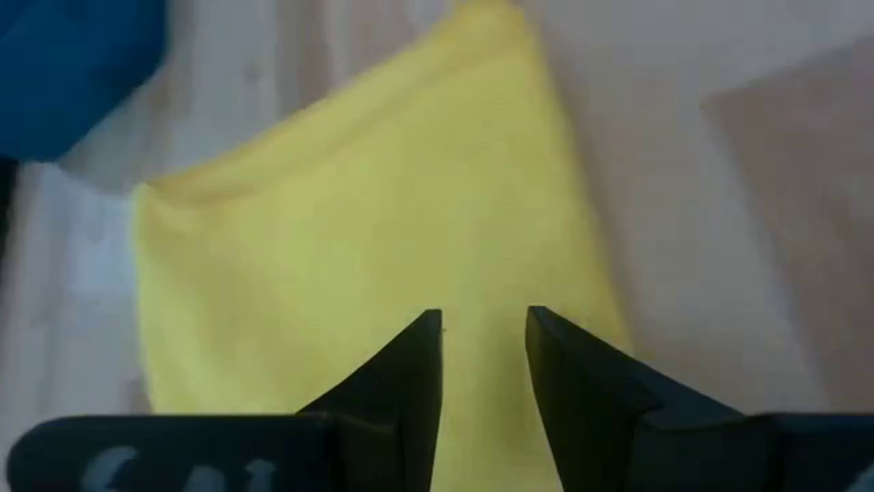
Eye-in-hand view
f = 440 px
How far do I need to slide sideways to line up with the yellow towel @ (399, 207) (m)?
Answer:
My estimate is 0.025 m left.
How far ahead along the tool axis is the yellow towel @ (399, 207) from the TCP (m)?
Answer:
It's 0.053 m.
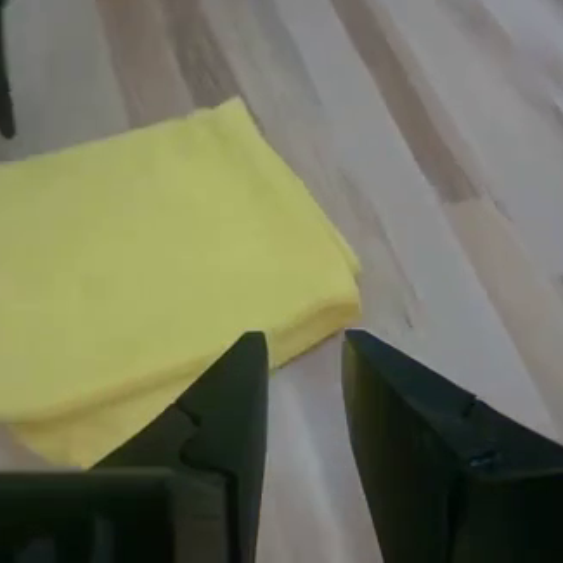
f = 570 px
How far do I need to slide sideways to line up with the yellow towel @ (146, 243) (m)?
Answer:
My estimate is 0.066 m left.
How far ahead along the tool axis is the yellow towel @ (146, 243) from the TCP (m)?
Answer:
It's 0.189 m.
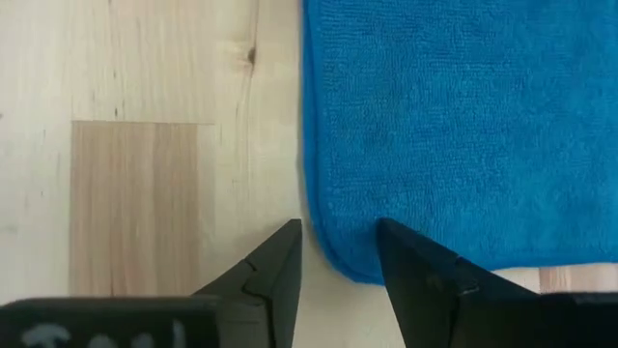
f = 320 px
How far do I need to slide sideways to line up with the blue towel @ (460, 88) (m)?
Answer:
My estimate is 0.050 m right.
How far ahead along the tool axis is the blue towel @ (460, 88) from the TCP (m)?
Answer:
It's 0.036 m.
